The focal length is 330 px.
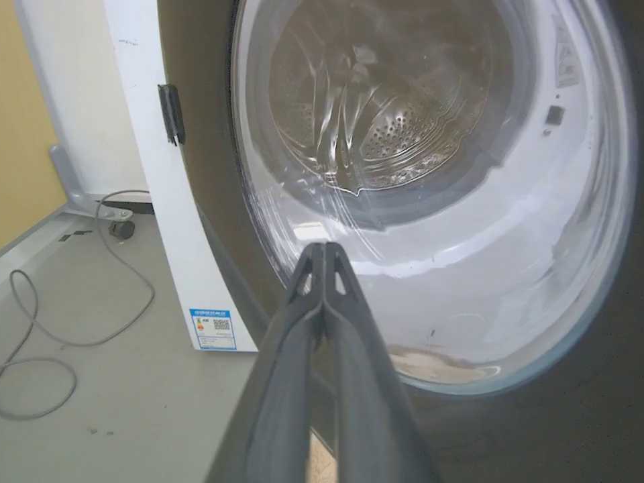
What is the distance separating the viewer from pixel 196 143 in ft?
1.156

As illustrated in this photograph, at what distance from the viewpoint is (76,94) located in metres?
0.869

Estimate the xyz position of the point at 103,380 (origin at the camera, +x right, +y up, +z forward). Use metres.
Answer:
(-0.409, -0.260, 0.619)

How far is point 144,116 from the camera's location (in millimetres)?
381

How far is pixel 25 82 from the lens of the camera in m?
0.797

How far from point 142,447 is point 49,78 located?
3.056 ft

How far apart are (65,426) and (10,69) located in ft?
2.687

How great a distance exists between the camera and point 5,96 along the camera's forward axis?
757 millimetres

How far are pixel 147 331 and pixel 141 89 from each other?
20.92 inches

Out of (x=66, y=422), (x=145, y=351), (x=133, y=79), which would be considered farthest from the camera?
(x=145, y=351)

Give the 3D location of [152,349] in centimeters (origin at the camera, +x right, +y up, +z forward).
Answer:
(-34.5, -22.0, 67.7)

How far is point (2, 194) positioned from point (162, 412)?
0.689 meters

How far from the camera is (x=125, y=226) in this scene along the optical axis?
0.977m

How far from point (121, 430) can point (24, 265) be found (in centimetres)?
63.5

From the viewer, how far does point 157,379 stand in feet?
2.044

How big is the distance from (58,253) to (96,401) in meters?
0.548

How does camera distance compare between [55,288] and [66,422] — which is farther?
[55,288]

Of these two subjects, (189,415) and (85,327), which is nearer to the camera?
(189,415)

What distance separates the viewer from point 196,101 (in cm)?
33.9

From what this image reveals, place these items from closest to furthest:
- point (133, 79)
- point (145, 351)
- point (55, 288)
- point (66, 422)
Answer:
point (133, 79) < point (66, 422) < point (145, 351) < point (55, 288)

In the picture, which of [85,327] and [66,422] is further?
[85,327]

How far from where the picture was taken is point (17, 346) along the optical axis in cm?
67.5

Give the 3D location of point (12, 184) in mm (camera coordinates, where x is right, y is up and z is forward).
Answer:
(-778, 142, 810)
